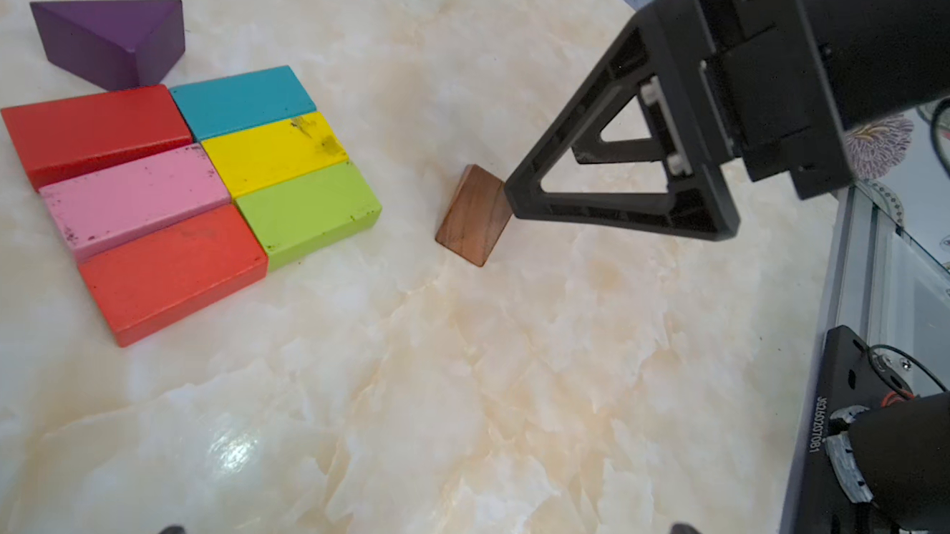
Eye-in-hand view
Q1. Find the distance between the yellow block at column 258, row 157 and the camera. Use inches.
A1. Somewhere near 8.5 in.

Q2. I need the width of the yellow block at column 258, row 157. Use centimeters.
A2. Probably around 2.9 cm.

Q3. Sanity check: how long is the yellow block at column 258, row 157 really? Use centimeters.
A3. Probably 5.7 cm.

